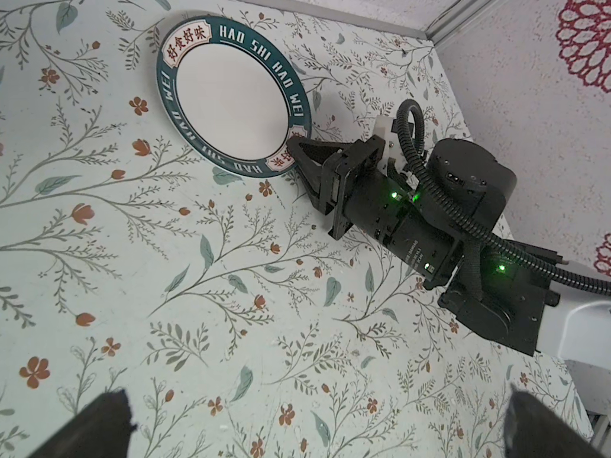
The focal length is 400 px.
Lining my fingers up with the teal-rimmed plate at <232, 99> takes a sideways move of 0.084 m left.
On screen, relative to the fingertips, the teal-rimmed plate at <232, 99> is higher.
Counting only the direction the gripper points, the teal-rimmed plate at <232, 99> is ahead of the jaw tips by 0.360 m.
